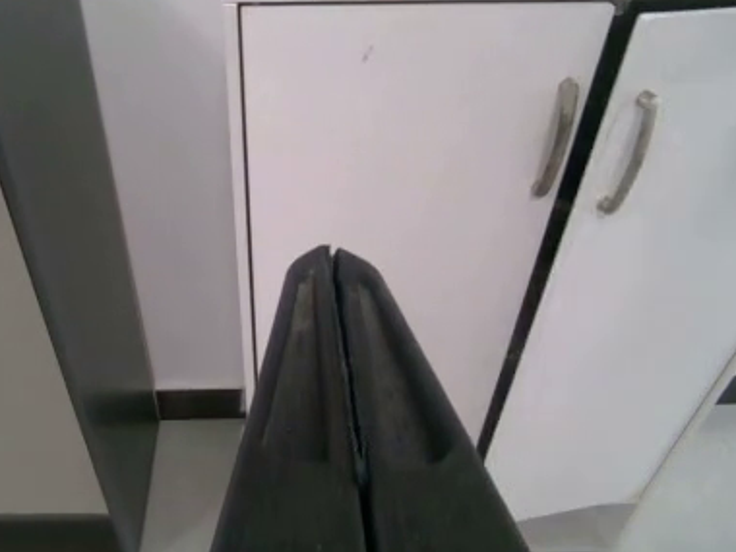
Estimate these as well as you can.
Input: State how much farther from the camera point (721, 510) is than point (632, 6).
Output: 21.8 in
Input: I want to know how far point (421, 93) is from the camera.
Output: 17.4 in
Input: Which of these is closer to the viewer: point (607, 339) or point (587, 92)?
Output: point (587, 92)
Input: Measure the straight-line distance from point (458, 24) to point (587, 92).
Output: 4.2 in
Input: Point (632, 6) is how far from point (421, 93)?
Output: 5.5 in
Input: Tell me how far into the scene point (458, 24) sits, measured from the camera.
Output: 16.4 in
